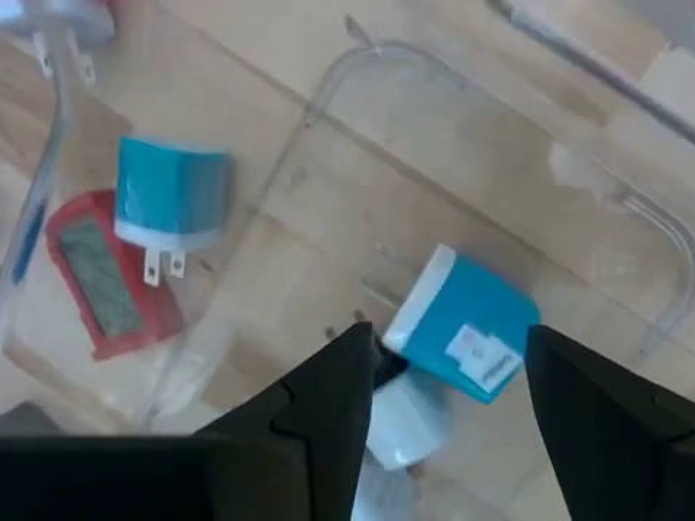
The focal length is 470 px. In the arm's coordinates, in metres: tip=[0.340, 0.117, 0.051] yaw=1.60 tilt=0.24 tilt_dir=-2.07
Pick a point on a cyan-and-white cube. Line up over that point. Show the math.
Cyan-and-white cube: pixel (461, 336)
Spot straight below the gripper: (463, 307)
Offset right in the picture: about 0.000 m
Offset up in the picture: about -0.009 m
Picture right, in the arm's axes = (cos(yaw), sin(yaw)) = (cos(1.60), sin(1.60)) = (-0.029, 1.000)
Picture up, in the arm's axes = (-sin(yaw), cos(yaw)) = (-1.000, -0.029)
Move = offset right * picture right + offset up * picture up = 0.000 * (-0.029, 1.000) + (-0.009) * (-1.000, -0.029) = (0.009, 0.000) m
New position = tip + move = (0.340, 0.117) + (0.009, 0.000) = (0.349, 0.117) m
Distance to move = sqrt(0.009^2 + 0.000^2) = 0.009 m
Lined up before moving (within 0.02 m)? 0.009 < 0.02, so yes
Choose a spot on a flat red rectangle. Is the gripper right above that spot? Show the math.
Flat red rectangle: pixel (100, 282)
Spot straight below the gripper: (463, 307)
Offset right in the picture: about -0.142 m
Offset up in the picture: about -0.007 m, ignoring height (the point only appears above the landing spot because of the viewpoint)
Picture right, in the arm's axes = (cos(yaw), sin(yaw)) = (cos(1.60), sin(1.60)) = (-0.029, 1.000)
Picture up, in the arm's axes = (-sin(yaw), cos(yaw)) = (-1.000, -0.029)
Move = offset right * picture right + offset up * picture up = -0.142 * (-0.029, 1.000) + (-0.007) * (-1.000, -0.029) = (0.011, -0.142) m
New position = tip + move = (0.340, 0.117) + (0.011, -0.142) = (0.351, -0.025) m
Distance to move = sqrt(0.011^2 + (-0.142)^2) = 0.142 m
Lined up (within 0.02 m)? 0.142 >= 0.02, so no
